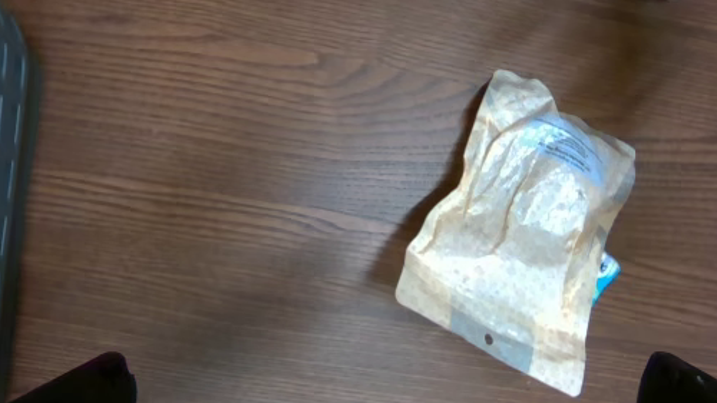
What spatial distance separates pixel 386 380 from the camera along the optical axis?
14.59 inches

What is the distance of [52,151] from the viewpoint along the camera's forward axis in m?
0.346

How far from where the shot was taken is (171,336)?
0.352m

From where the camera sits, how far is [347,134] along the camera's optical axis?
375mm

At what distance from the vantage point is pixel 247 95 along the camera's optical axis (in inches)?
14.41

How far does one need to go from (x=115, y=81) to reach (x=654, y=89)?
0.451 meters

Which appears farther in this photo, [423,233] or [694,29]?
[694,29]

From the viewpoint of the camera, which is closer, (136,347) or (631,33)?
(136,347)

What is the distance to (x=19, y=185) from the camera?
0.332 m

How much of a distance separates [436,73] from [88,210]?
29.2 cm

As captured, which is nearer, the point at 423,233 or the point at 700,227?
the point at 423,233

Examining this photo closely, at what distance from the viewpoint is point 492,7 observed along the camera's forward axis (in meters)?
0.396

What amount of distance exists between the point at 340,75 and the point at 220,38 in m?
0.097

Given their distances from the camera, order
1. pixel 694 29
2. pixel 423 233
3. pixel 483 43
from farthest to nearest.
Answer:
1. pixel 694 29
2. pixel 483 43
3. pixel 423 233

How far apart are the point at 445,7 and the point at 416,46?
0.138 ft

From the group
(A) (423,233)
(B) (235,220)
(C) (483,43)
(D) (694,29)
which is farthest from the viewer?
(D) (694,29)

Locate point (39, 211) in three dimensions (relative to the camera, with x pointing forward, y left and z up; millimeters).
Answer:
(343, 236, -8)

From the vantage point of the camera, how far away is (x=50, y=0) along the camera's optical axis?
1.150 ft

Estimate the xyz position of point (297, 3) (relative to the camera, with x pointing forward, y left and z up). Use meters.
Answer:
(0.374, 0.048, 0.157)

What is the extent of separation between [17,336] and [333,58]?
31.7 cm

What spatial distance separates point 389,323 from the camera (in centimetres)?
37.3

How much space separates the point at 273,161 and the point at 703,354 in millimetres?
415

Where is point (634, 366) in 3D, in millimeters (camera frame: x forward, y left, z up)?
(399, -242, -145)
